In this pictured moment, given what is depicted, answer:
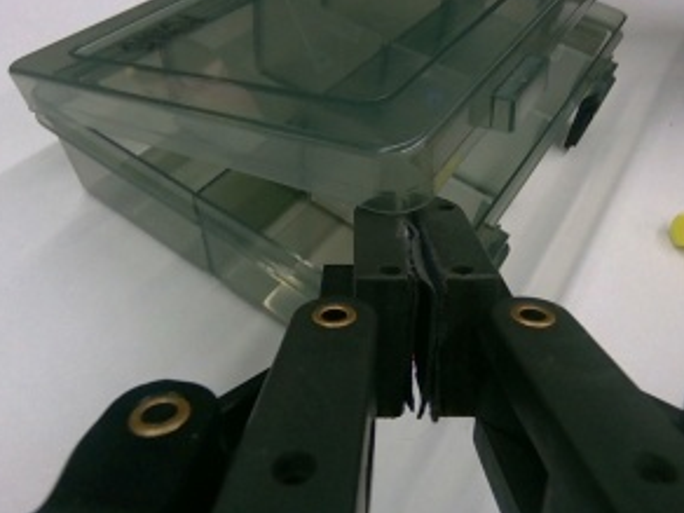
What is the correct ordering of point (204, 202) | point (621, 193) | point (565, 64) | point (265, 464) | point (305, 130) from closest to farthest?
point (265, 464)
point (305, 130)
point (204, 202)
point (565, 64)
point (621, 193)

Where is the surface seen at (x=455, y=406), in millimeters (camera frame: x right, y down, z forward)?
(19, 25, 85)

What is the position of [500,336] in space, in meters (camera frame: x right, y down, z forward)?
(0.022, 0.011, 0.071)

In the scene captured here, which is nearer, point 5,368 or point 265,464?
point 265,464

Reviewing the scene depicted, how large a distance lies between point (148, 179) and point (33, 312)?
2.25 inches

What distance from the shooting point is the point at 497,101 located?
11.5cm

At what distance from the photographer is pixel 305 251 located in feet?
0.56

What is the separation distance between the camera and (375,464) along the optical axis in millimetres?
135

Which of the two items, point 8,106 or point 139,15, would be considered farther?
point 8,106

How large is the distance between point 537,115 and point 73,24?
21.8 centimetres

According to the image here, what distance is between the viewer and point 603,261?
18.4 centimetres

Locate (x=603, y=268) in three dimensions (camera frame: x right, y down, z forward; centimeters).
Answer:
(9.6, 0.4, 18.2)

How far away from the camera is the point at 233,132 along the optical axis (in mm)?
107

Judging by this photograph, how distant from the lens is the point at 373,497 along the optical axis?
130 mm

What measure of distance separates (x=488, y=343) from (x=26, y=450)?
12.2 cm

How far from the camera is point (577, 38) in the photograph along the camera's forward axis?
19.8 cm

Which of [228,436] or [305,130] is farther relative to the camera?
[305,130]

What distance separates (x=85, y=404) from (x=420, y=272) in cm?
10.4

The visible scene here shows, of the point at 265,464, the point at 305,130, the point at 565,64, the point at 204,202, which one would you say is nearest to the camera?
the point at 265,464

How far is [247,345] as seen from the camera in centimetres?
15.3

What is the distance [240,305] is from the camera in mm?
162

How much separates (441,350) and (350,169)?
1.50 inches

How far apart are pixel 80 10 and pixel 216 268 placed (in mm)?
182
